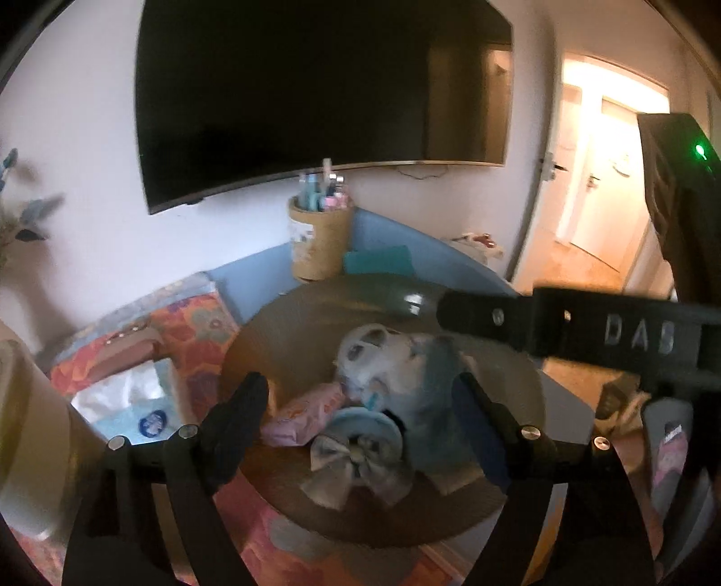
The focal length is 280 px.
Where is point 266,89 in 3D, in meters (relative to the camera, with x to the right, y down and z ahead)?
(-0.116, -0.269, 0.262)

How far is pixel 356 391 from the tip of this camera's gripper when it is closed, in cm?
11.1

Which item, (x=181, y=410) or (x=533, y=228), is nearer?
(x=181, y=410)

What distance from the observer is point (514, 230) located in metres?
1.42

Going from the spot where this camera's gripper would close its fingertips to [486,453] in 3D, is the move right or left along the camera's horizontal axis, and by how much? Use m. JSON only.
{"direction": "right", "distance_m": 0.042}

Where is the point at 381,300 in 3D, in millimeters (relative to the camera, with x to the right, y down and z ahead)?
(27, 0, 311)

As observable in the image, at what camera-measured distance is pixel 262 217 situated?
46.6 cm

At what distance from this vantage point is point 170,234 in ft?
1.19

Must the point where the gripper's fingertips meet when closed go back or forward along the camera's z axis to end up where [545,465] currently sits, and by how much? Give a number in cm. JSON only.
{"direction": "back", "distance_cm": 7.8}

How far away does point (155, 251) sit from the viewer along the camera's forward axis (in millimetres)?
358

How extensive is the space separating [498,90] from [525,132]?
58.6 centimetres

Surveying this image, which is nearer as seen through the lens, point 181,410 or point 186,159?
point 181,410

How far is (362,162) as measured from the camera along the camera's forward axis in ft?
1.40

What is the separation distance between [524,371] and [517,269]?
170.7 cm

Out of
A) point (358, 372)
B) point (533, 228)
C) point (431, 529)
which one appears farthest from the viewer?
point (533, 228)

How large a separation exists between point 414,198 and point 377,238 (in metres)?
0.34

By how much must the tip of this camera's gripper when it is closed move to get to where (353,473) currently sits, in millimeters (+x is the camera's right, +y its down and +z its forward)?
(-3, 85, 35)

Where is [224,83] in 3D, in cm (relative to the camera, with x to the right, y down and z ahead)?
(-15.9, -26.0, 22.5)

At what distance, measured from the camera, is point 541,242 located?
1631mm

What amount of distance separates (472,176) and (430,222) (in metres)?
0.26

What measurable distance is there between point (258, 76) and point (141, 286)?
372 mm

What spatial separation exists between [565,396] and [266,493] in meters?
0.34

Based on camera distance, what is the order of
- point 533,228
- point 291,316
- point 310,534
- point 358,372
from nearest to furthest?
point 310,534 → point 358,372 → point 291,316 → point 533,228

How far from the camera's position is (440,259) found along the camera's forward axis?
375 millimetres

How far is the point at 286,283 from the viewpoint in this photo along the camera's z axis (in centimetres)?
42.4

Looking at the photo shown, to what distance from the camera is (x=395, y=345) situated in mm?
244

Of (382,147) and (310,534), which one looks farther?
(382,147)
